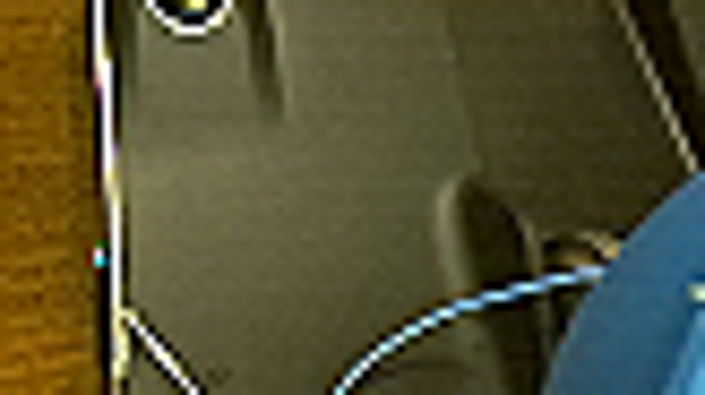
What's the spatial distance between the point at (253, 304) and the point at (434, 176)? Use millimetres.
134 mm

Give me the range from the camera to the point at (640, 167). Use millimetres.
564 mm

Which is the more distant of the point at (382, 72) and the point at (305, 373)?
the point at (382, 72)

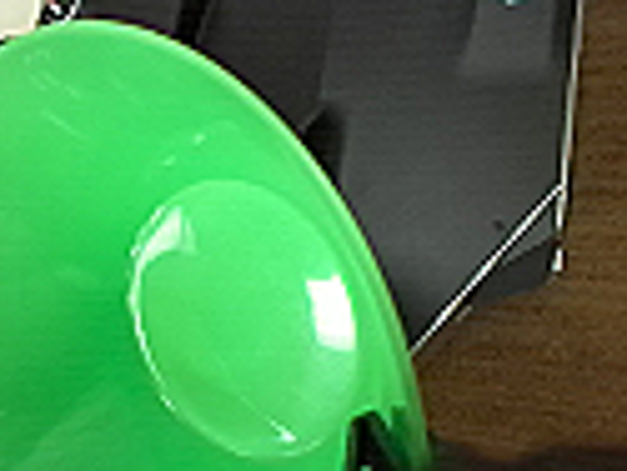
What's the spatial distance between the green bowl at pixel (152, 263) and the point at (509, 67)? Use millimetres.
359 mm

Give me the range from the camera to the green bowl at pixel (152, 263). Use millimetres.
187 mm

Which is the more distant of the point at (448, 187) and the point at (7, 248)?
the point at (448, 187)

